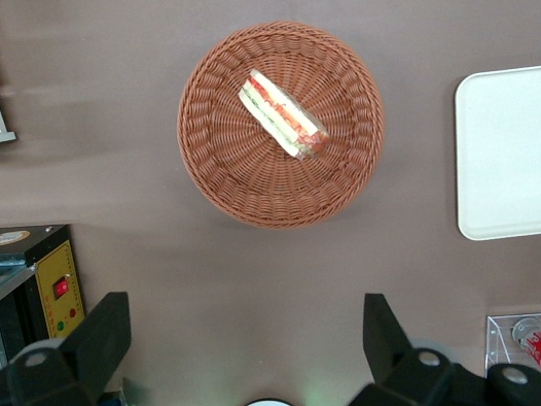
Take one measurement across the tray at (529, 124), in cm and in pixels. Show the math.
True size ~ 26.5 cm
Edge pixels: (530, 68), (533, 234)
Apparent size = sqrt((533 - 530)**2 + (234 - 68)**2) = 166 px
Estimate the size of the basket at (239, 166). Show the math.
True size ~ 29.2 cm
Edge pixels: (280, 22), (280, 228)
Apparent size = 228 - 22 = 206 px
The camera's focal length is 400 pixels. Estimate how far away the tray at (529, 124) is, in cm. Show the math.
Depth = focal length * true size / apparent size = 400 * 26.5 / 166 = 63.9 cm
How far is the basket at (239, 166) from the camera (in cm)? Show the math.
Depth = focal length * true size / apparent size = 400 * 29.2 / 206 = 56.7 cm
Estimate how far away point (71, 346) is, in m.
0.113
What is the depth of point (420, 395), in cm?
8.8
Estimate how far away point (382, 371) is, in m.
0.119
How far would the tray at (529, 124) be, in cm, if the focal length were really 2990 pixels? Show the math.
Depth = focal length * true size / apparent size = 2990 * 26.5 / 166 = 477.3 cm
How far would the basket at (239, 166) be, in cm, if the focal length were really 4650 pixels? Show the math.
Depth = focal length * true size / apparent size = 4650 * 29.2 / 206 = 659.1 cm
